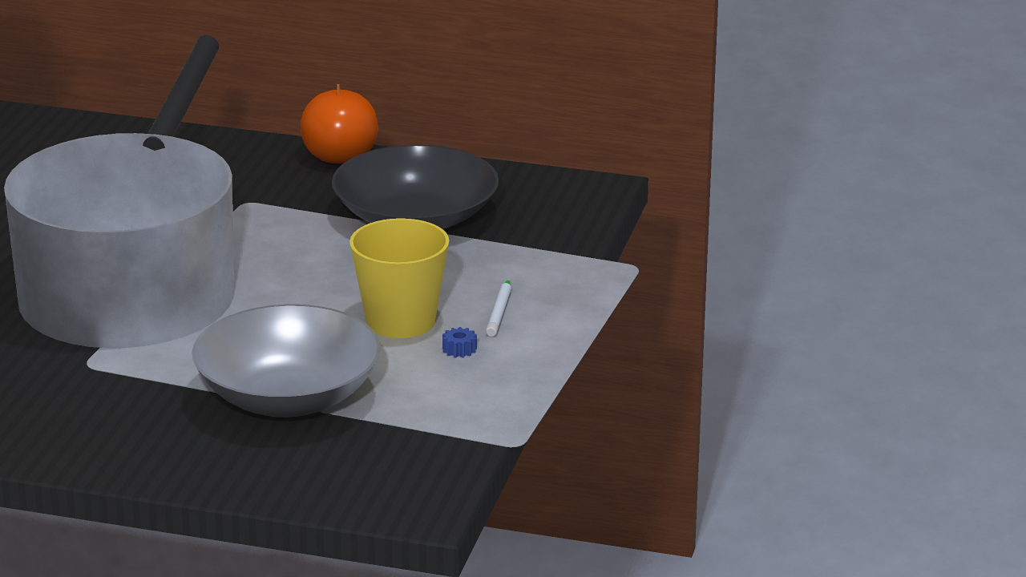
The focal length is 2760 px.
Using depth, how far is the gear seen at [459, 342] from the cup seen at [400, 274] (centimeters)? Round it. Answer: Close to 8 centimetres.
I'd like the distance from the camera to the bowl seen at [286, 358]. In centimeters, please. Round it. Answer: Its depth is about 238 centimetres.
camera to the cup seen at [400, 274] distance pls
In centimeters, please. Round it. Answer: The depth is 239 centimetres.
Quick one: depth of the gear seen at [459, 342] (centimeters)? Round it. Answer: Approximately 240 centimetres.
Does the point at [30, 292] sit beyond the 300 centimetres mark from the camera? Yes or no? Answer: No.
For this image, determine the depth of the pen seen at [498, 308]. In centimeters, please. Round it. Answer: The depth is 246 centimetres.
